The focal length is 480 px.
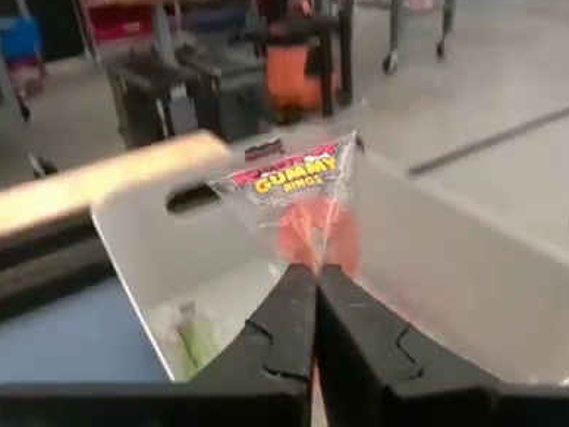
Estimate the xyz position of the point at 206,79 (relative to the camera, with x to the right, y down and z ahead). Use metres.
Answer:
(-0.307, -0.521, 1.837)

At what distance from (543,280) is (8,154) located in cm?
290.2

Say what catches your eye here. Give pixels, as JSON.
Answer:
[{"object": "gummy packet", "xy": [298, 187]}]

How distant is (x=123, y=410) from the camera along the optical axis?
3.5 centimetres

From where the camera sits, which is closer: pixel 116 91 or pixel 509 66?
pixel 116 91

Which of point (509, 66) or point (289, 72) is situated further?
point (509, 66)

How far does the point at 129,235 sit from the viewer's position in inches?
9.40

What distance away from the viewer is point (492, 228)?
19.5 centimetres

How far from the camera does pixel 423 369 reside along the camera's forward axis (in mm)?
62

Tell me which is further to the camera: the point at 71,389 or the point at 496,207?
the point at 496,207

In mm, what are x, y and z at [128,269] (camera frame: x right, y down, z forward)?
(-76, 27, 229)

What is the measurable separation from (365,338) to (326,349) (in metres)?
0.018

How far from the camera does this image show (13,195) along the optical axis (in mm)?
405

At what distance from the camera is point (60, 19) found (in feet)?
12.365

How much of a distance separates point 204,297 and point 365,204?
106 millimetres

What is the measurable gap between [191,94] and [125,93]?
1.086ft

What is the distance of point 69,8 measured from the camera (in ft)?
12.373

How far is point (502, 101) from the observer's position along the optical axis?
8.950 feet
